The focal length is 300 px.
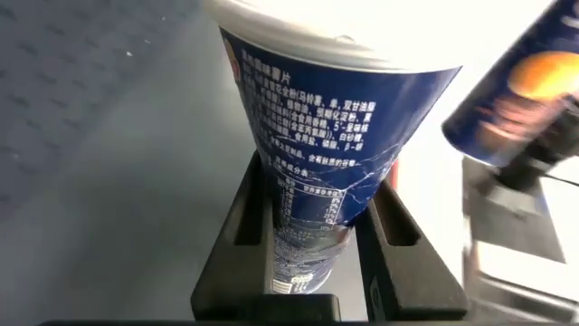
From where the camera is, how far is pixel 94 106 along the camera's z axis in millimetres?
289

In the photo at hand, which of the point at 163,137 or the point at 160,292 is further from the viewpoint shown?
the point at 163,137

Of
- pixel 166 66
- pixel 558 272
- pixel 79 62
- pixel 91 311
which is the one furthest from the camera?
pixel 558 272

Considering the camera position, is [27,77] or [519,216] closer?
[27,77]

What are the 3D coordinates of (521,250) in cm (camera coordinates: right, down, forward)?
(34.2, 12.1, 43.8)

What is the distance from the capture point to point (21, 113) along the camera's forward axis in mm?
219

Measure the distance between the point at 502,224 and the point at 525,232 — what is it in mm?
34

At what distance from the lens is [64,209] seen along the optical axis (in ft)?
0.749

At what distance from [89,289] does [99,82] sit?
19.6cm

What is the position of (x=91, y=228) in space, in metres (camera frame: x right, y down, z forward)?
(-0.153, 0.046, 0.224)

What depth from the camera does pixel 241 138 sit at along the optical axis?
0.980 ft

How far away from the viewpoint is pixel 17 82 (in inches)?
8.30

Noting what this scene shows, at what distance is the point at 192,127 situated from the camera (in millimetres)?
296

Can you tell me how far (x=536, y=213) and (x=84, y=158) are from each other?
2.031 ft

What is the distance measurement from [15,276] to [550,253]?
625 millimetres

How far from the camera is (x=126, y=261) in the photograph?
0.216m

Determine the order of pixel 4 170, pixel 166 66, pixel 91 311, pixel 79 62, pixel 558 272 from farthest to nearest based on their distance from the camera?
pixel 558 272, pixel 166 66, pixel 79 62, pixel 4 170, pixel 91 311

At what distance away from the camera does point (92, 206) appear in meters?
0.234

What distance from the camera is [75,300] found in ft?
0.646

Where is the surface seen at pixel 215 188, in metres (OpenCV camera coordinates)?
(-0.066, 0.018, 0.261)

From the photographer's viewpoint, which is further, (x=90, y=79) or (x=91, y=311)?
(x=90, y=79)

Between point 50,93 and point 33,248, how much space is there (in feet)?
0.401

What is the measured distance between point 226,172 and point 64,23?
0.176 meters
